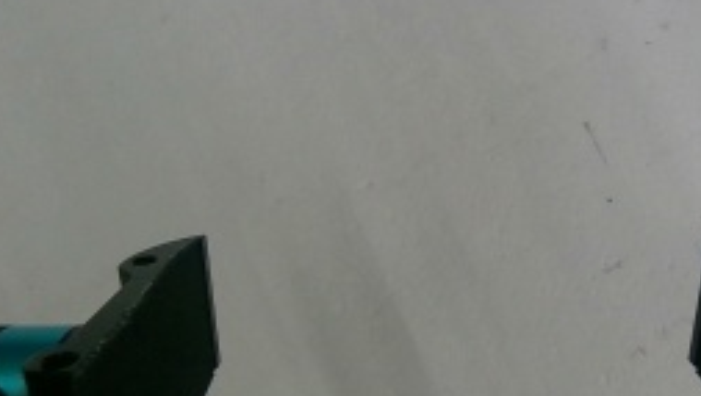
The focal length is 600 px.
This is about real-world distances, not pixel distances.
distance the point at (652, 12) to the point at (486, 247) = 9.4 cm
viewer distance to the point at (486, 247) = 18.4 cm
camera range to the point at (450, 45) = 19.0 cm
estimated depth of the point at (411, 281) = 18.3 cm
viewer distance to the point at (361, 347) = 18.2 cm
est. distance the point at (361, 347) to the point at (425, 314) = 2.2 cm
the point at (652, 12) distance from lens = 19.1 cm
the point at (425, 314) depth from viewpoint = 18.2 cm
